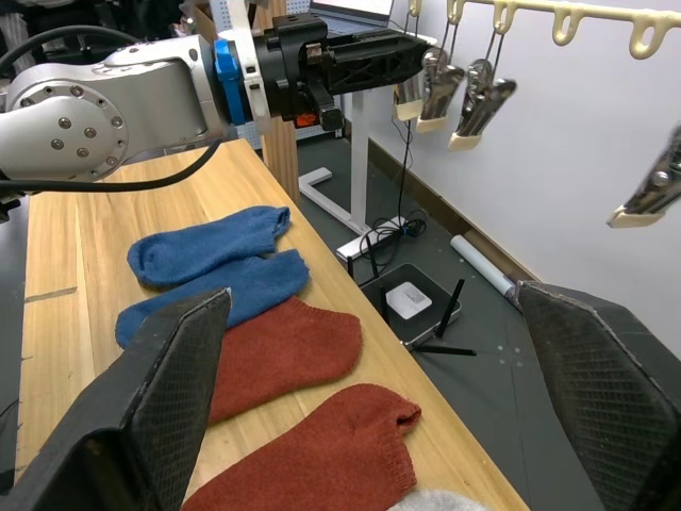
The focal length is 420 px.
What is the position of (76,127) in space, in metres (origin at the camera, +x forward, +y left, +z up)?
(0.221, 0.145, 0.068)

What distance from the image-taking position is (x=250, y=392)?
31.7 cm

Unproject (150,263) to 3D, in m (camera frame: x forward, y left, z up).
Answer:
(0.429, 0.202, -0.011)

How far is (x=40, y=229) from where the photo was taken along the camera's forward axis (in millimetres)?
489

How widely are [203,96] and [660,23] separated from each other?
222 millimetres

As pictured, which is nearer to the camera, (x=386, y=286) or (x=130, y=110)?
(x=130, y=110)

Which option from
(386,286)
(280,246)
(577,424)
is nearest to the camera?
(577,424)

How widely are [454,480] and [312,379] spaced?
0.123 meters

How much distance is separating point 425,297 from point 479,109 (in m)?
0.905

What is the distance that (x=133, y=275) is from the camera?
16.94 inches

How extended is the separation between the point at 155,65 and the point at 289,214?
26.1 cm

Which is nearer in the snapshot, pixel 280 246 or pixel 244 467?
pixel 244 467

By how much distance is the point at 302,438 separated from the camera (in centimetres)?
29.0

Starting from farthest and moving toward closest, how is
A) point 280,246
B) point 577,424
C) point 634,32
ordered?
point 280,246 → point 634,32 → point 577,424

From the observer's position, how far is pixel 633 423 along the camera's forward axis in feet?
0.214

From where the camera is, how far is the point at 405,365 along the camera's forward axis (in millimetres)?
345

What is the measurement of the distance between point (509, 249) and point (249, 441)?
1.105 metres

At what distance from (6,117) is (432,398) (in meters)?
0.322

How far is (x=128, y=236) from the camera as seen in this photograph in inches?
18.85

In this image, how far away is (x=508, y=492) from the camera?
0.893ft

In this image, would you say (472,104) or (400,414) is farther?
(400,414)

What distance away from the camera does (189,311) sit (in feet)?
0.269

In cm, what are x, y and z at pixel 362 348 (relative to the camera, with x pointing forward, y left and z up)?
(35.4, -1.5, -8.1)
